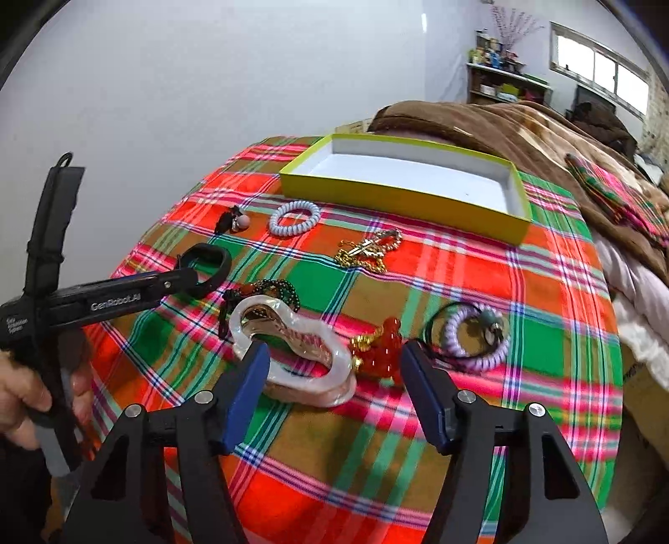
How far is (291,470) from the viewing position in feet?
0.383

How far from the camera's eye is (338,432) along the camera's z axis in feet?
0.428

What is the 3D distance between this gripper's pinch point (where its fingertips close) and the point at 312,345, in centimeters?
2.2

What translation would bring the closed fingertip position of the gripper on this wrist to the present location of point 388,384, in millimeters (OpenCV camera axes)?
(33, 27, 18)

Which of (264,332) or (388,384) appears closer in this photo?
(388,384)

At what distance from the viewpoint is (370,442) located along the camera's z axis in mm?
125

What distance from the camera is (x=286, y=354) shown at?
0.169 m

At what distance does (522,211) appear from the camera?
0.691 ft

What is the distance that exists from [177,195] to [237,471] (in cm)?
93.8

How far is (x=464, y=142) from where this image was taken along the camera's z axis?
380 millimetres

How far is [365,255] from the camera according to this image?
0.218m

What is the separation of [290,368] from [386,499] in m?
0.103

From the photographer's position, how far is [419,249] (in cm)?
21.8

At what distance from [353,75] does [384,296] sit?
1244 mm

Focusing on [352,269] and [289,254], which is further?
[289,254]

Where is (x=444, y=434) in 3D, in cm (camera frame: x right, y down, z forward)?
(3.4, 4.6, 6.2)

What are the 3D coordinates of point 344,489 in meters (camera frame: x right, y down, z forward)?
(0.007, 0.114, 0.108)

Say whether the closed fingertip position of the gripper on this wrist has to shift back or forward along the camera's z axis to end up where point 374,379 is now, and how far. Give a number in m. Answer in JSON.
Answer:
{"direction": "forward", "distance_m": 0.021}

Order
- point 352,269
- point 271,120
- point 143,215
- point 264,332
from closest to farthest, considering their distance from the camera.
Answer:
point 264,332
point 352,269
point 143,215
point 271,120

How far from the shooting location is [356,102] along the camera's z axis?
41.29 inches

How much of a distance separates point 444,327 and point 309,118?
1102mm

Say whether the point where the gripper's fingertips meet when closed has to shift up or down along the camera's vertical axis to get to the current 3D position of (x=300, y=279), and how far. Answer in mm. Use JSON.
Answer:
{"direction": "up", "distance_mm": 38}

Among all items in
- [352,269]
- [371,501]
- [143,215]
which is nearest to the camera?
[371,501]

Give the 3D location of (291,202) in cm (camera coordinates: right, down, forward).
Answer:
(-4.5, -8.6, 27.2)

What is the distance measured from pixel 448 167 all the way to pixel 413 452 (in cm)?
34.6

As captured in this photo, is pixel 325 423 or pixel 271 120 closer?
pixel 325 423

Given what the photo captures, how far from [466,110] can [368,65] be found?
0.838 metres
